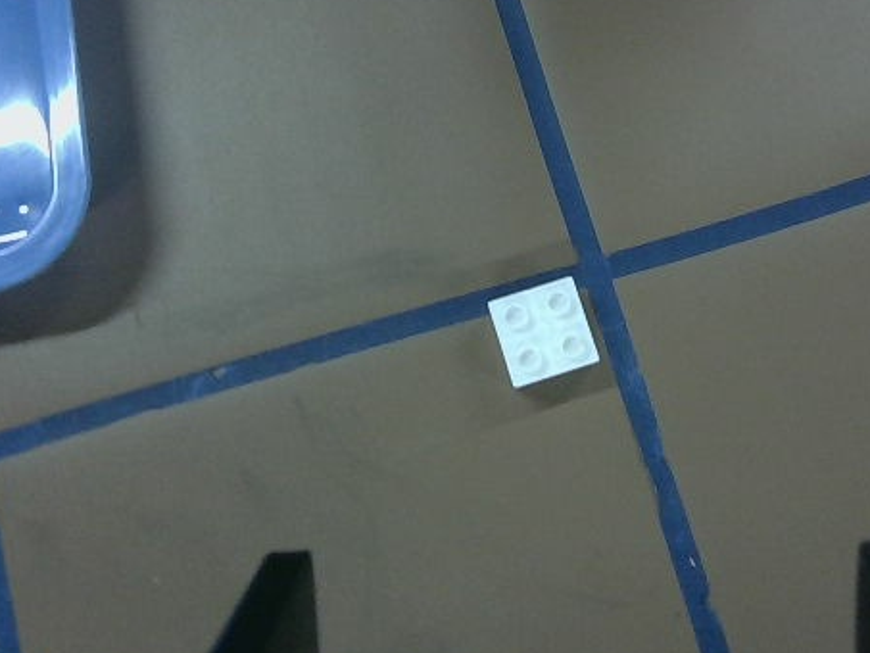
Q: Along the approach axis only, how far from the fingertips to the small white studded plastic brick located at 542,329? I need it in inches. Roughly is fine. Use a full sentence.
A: Depth-wise, along the approach, the small white studded plastic brick located at 542,329 lies in front of the fingers by 6 inches.
